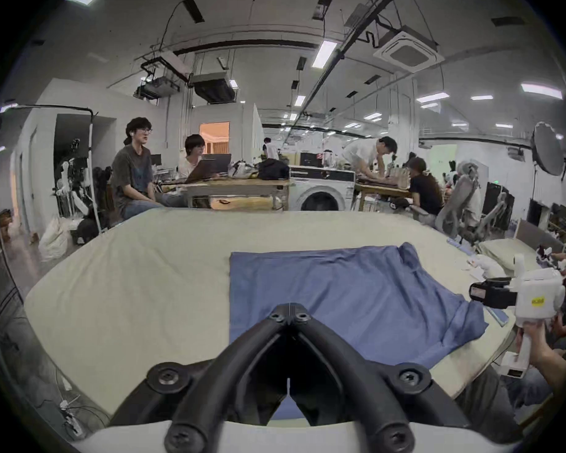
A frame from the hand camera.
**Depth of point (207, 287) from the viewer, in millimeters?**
Roughly 390mm from the viewpoint.

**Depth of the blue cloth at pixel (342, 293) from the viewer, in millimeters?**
Roughly 390mm from the viewpoint.

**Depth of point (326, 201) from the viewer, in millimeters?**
Roughly 1505mm from the viewpoint.

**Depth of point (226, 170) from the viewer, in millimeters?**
Roughly 1419mm from the viewpoint.

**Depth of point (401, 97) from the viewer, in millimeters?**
Roughly 4362mm from the viewpoint.

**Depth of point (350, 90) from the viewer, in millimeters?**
Roughly 6377mm from the viewpoint.

